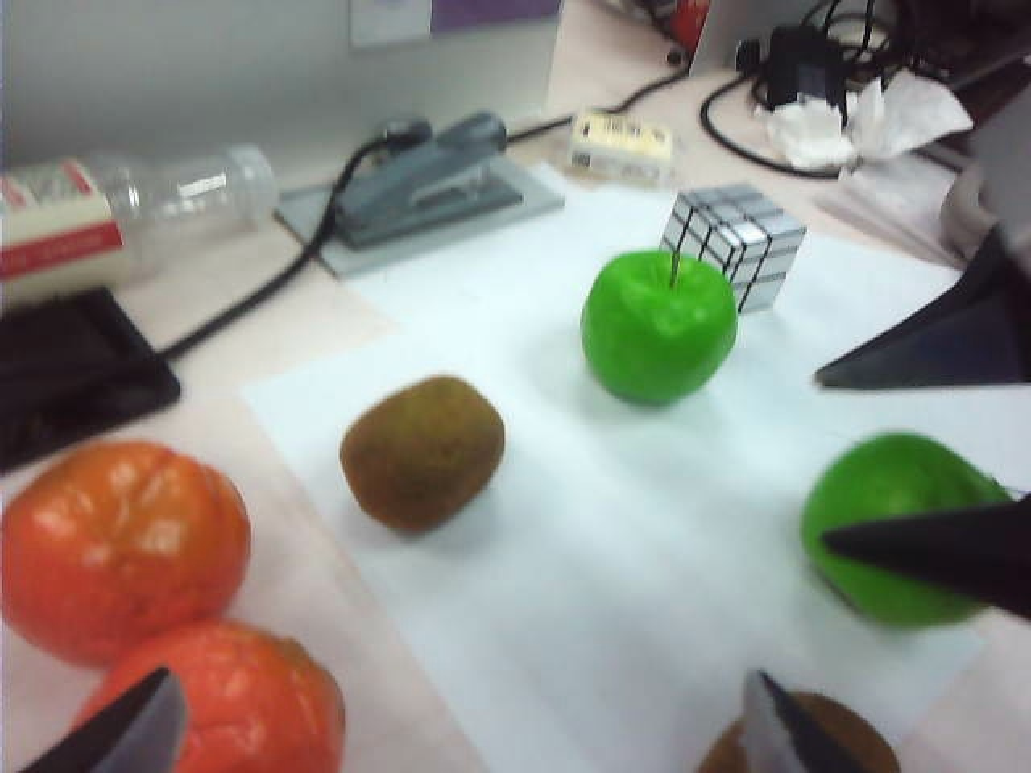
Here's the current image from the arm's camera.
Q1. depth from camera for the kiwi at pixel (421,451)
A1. Around 28.8 centimeters.

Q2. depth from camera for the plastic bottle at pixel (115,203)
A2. Around 36.2 centimeters.

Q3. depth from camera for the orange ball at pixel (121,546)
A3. Around 22.1 centimeters.

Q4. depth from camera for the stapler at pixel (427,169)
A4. Around 44.8 centimeters.

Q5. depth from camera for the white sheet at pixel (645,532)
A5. Around 33.5 centimeters.

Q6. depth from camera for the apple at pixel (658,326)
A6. Around 34.4 centimeters.

